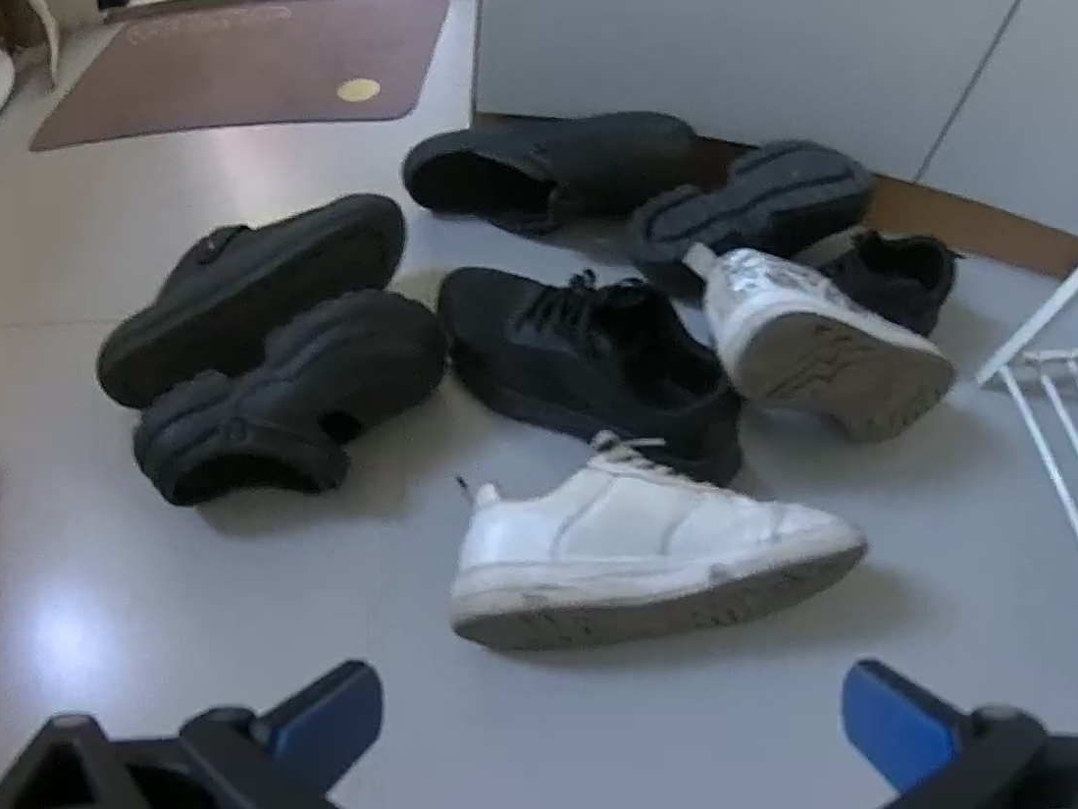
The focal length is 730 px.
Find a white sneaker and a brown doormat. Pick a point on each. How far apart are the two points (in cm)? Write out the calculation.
White sneaker: pixel (638, 551), depth ≈ 47.1 cm
Brown doormat: pixel (245, 70), depth ≈ 77.4 cm
Offset in the image plane ≈ 80.3 cm
Depth offset = 77.4 − 47.1 = 30.3 cm
Total distance = √(offset in the image plane² + depth offset²) = √(80.3² + 30.3²) = 85.8 cm
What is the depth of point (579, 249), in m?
0.70
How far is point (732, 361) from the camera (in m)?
0.47
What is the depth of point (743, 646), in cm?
54.7
